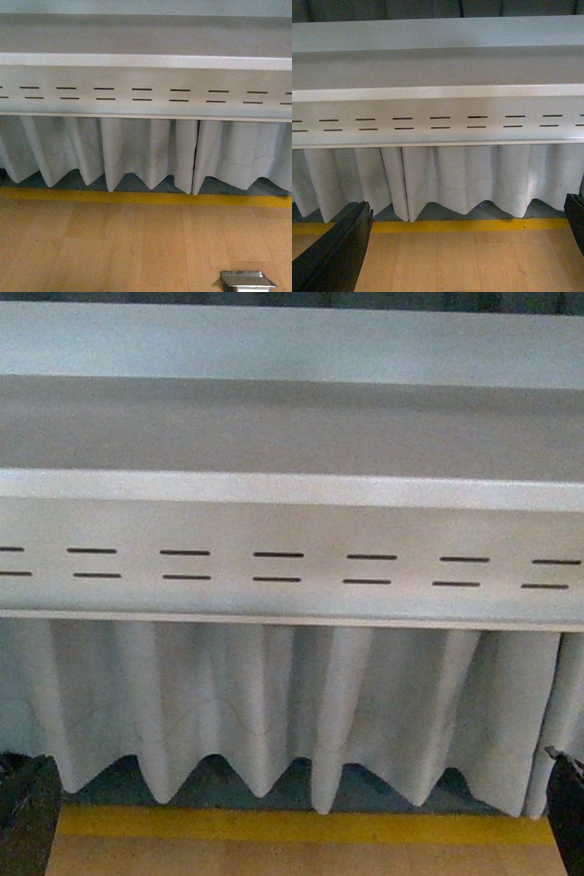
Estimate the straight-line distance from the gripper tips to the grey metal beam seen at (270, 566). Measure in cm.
44.4 centimetres away.

